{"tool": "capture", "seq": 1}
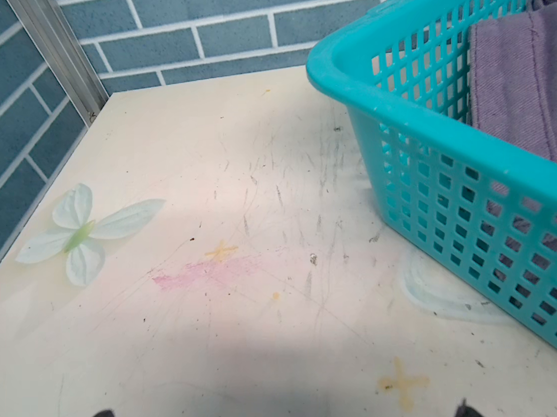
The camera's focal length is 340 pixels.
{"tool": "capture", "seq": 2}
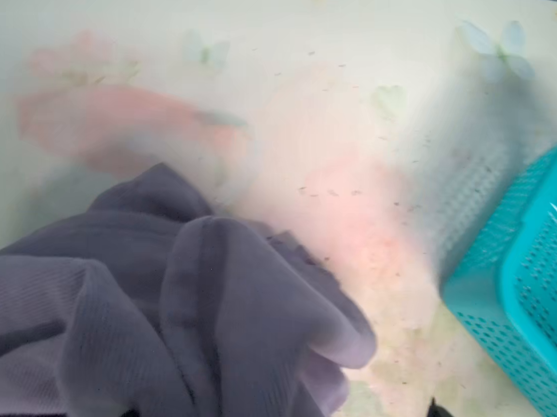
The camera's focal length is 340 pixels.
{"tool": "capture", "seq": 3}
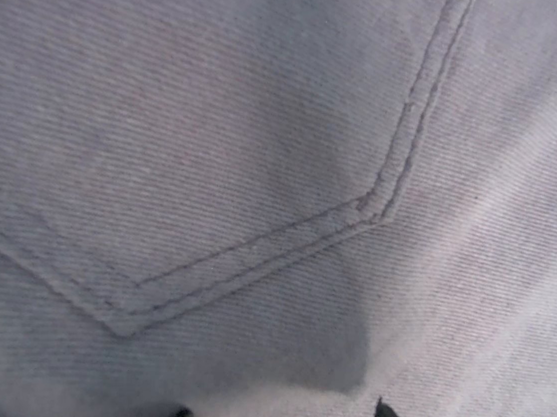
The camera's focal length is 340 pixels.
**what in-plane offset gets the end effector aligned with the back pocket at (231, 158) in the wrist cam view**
To center the back pocket at (231, 158) on the tool axis, the gripper moves 1.4 cm left and 6.2 cm up.

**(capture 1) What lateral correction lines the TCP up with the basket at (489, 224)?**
The left/right gap between the gripper fingers and the basket at (489, 224) measures 8.8 cm right.

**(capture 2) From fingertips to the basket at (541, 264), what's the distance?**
The straight-line distance between the gripper tips and the basket at (541, 264) is 39.5 cm.

